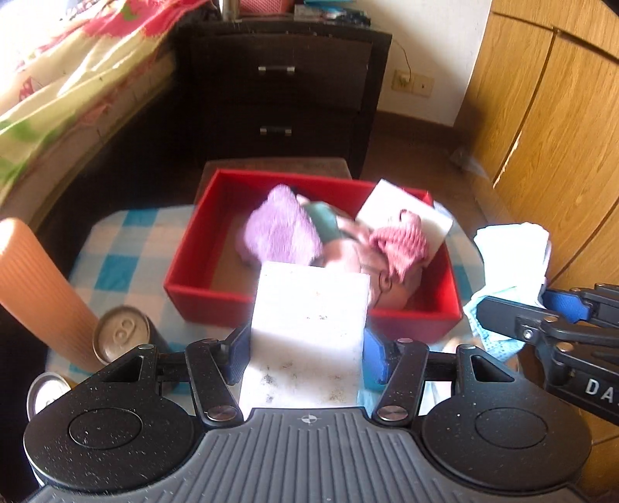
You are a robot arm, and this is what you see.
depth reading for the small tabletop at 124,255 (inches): 12.9
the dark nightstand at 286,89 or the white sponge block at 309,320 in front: white sponge block
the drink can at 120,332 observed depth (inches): 7.1
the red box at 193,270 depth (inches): 11.3
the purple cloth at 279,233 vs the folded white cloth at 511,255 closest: folded white cloth
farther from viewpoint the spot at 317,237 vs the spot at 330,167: spot at 330,167
